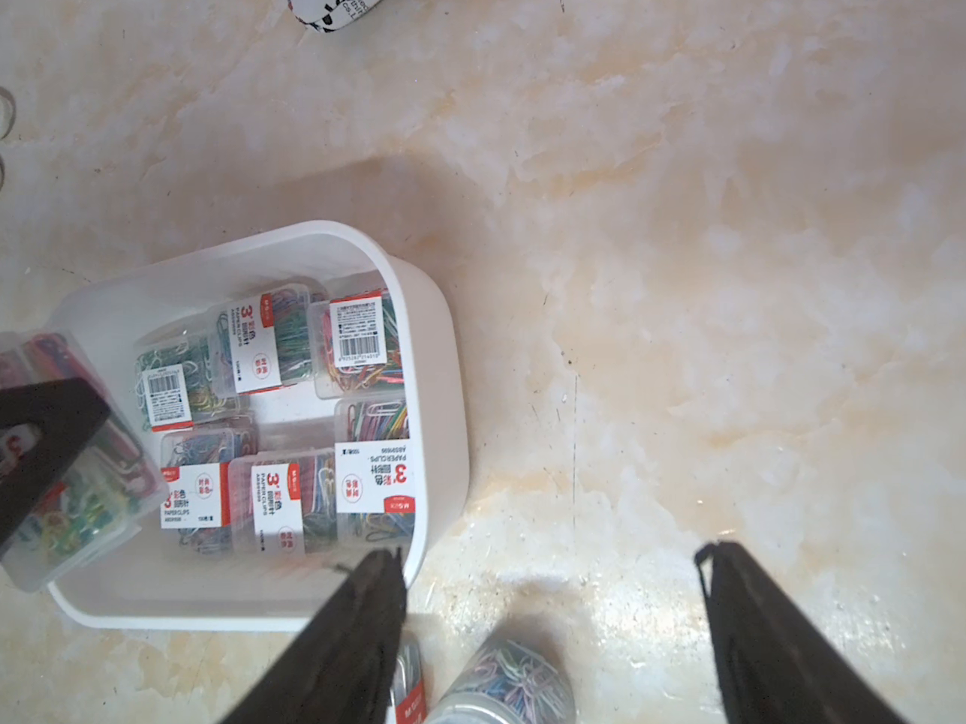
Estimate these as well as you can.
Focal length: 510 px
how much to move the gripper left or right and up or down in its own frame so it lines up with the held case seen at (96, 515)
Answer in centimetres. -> It's 15.0 cm to the left and 4.5 cm down.
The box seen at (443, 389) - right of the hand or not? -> no
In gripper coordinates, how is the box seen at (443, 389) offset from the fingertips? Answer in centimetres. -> Using the gripper's own axes, the move from the fingertips to the box seen at (443, 389) is 5.0 cm to the left, 5.1 cm down and 13.1 cm forward.
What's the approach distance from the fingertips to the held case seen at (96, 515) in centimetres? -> Still 5.6 cm.
